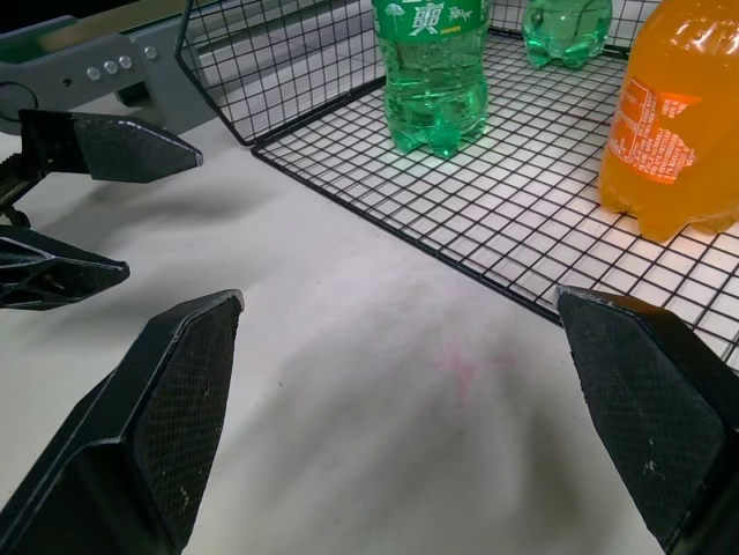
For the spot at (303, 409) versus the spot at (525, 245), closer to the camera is the spot at (303, 409).
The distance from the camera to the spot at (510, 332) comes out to 17.7 cm.
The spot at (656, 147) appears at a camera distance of 17.3 cm.
